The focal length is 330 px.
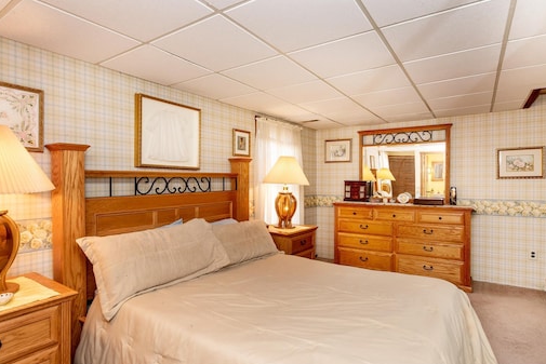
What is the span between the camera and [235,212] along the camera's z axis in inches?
142

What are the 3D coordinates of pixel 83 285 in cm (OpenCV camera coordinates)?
(-130, 71, 219)

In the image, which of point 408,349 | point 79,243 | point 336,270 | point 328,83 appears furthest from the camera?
point 328,83

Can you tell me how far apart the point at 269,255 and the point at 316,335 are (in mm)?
1529

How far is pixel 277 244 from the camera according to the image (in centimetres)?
357

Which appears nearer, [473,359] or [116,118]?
[473,359]

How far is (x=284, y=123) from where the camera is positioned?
4548 millimetres

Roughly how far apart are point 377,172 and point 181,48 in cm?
370

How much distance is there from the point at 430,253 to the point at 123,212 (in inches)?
141

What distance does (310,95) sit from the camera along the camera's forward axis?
11.1 ft

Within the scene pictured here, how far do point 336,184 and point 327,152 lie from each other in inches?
21.5

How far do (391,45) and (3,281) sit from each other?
268 centimetres

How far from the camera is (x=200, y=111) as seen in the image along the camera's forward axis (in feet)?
11.0

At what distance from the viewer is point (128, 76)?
8.91ft

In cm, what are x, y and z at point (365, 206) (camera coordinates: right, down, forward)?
(129, 35, 459)

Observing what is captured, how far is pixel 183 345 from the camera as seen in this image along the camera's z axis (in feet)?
4.98

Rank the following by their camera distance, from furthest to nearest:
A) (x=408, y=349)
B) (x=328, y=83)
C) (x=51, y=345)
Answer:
(x=328, y=83)
(x=51, y=345)
(x=408, y=349)

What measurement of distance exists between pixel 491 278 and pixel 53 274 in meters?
4.88

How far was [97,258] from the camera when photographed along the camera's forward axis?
77.1 inches

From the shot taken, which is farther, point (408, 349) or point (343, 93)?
point (343, 93)

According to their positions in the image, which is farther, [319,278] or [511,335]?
[511,335]

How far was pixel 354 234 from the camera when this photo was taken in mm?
4654

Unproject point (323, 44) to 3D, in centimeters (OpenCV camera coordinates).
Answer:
(33, -88, 217)
